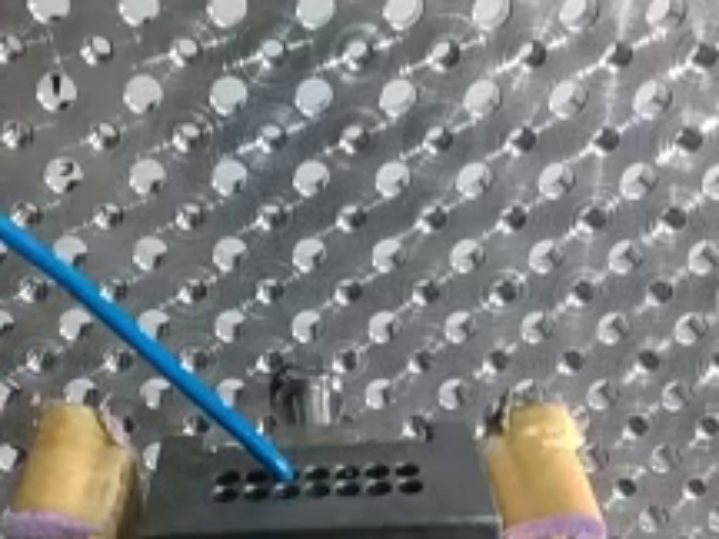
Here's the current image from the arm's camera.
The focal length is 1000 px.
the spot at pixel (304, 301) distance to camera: 30.2cm
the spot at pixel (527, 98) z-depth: 28.7cm
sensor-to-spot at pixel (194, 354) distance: 30.6cm
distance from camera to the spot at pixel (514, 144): 29.3cm
